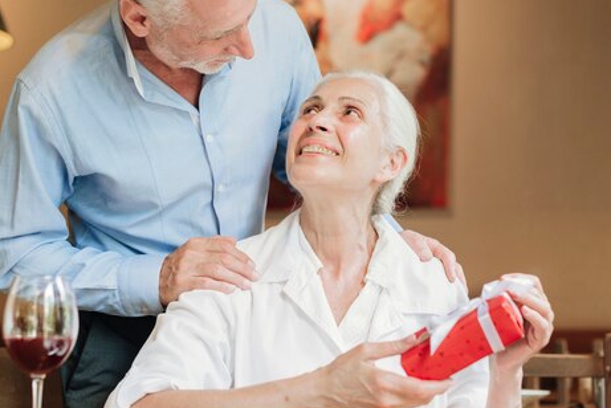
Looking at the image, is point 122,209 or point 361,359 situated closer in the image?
point 361,359

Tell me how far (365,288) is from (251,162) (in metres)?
0.45

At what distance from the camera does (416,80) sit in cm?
643

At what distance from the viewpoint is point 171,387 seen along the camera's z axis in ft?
6.02

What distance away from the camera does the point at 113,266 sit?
215 centimetres

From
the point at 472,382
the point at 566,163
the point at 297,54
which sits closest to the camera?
the point at 472,382

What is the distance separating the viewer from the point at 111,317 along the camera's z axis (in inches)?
89.3

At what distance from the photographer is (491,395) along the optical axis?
1890mm

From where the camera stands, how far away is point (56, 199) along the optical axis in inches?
87.8

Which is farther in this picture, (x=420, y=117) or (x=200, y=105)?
(x=420, y=117)

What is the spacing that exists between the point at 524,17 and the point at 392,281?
453cm

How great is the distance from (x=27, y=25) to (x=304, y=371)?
5.64 metres

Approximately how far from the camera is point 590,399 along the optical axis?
14.2 ft

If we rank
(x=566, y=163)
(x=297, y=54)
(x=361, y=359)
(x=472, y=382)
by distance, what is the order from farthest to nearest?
(x=566, y=163) → (x=297, y=54) → (x=472, y=382) → (x=361, y=359)

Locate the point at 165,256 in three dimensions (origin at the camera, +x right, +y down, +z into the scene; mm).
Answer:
(-293, 109, 2248)

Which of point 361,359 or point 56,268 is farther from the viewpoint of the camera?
point 56,268

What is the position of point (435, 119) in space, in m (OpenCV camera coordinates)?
(0.77, -0.50, 6.40)

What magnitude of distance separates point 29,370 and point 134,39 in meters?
1.02

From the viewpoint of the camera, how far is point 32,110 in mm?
2180

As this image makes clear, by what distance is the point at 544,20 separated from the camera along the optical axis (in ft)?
20.6

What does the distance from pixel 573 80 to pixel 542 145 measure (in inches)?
16.3

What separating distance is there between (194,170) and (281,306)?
1.35 feet

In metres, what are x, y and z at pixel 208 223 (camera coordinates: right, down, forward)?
(-0.21, 0.04, 2.35)
